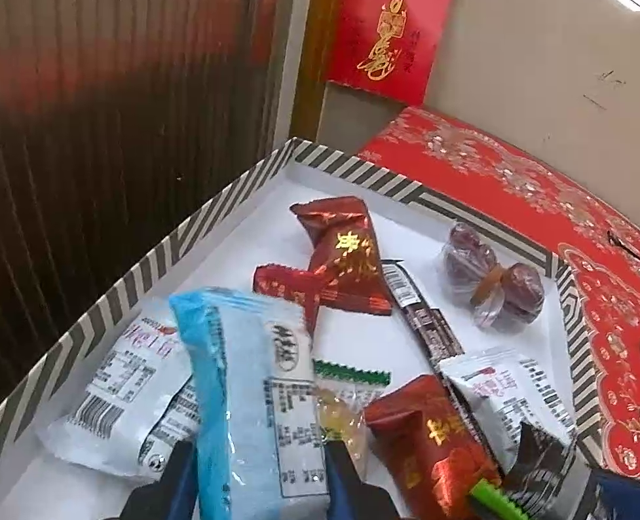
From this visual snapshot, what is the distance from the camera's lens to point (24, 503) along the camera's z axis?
0.10 m

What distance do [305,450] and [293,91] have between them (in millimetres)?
646

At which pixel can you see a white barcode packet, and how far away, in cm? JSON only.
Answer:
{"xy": [116, 396], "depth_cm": 12.5}

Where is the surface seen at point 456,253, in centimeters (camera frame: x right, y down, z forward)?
(7.8, -0.6, 22.3)

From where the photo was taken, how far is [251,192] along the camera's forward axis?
246 mm

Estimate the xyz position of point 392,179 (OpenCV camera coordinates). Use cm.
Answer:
(5.2, -5.9, 28.3)

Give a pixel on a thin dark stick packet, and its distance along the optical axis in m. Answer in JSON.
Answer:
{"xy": [424, 317], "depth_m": 0.209}

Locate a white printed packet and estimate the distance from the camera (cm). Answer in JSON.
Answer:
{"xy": [506, 390], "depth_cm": 16.2}

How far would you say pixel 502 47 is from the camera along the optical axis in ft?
1.89

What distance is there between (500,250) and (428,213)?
2.37 inches

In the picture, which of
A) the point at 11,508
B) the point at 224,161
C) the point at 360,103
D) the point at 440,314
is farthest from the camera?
the point at 360,103

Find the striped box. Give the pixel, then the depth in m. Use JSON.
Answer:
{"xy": [107, 324], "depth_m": 0.143}

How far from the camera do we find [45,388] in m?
0.11

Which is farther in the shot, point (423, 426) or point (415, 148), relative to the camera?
point (415, 148)

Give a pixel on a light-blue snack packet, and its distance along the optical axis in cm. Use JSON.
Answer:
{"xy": [247, 422], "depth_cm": 9.1}

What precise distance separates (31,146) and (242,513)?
30.4 centimetres

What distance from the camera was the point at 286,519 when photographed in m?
0.08

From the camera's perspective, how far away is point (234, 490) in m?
0.08

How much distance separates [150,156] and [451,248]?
13.09 inches

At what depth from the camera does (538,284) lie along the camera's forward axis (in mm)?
207

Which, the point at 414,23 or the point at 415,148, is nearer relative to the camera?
the point at 415,148

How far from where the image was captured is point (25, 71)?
0.21 m
